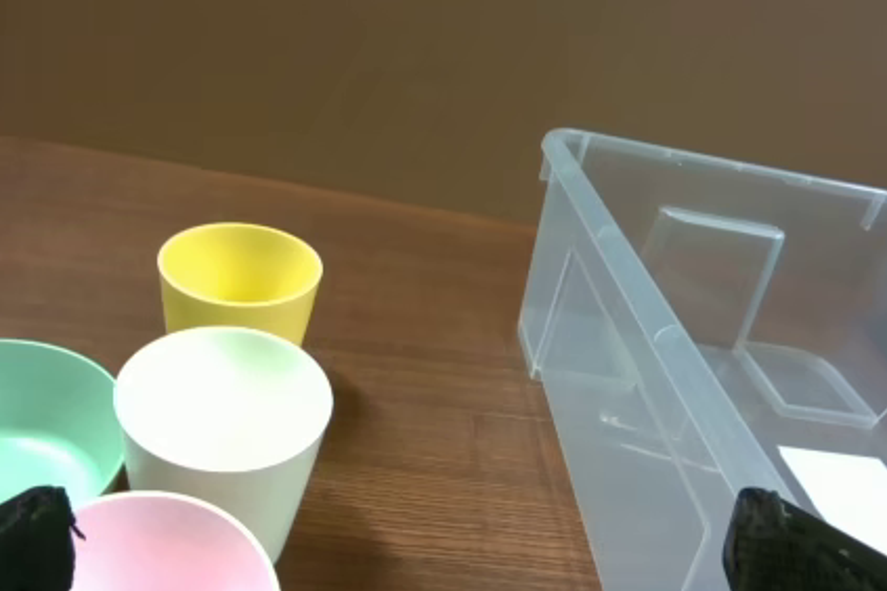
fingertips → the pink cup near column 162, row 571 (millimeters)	145
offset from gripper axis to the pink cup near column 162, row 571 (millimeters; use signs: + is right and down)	-73, 99
